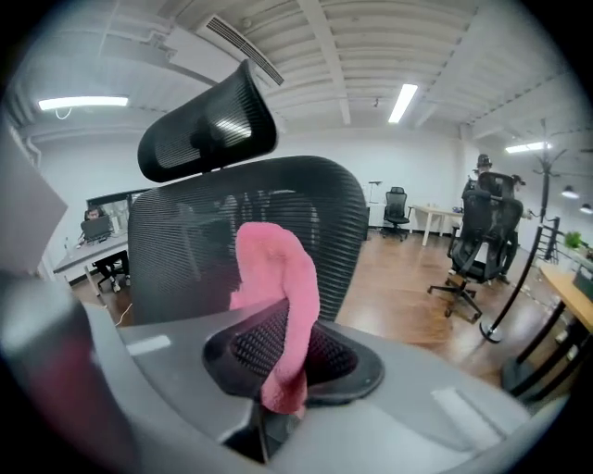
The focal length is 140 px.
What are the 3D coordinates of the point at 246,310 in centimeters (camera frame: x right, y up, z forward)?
(-3.3, -5.1, 8.2)

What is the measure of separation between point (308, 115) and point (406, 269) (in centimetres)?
378.3

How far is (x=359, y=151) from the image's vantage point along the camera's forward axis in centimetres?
278.2

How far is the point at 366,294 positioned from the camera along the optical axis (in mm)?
1269

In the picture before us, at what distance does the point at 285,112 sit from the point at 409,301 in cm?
407.7

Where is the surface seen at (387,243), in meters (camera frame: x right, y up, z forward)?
(1.732, -0.197, 2.392)

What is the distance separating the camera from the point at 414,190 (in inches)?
99.16

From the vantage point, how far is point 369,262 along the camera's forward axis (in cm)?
185.9

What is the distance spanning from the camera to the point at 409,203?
2.65m

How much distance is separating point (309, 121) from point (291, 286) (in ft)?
13.34

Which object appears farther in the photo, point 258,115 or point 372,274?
point 372,274

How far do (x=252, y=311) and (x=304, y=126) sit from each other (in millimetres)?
4081

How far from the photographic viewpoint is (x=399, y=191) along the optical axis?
256.9 cm

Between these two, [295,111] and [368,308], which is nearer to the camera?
[368,308]

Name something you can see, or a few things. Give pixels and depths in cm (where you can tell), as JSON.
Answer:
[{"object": "pink cloth", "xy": [278, 278], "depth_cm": 10.9}, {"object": "smaller black mesh headrest", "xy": [208, 126]}]

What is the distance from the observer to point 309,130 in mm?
3042

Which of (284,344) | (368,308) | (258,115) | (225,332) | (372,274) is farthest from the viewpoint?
(372,274)

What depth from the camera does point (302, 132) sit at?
122.81 inches
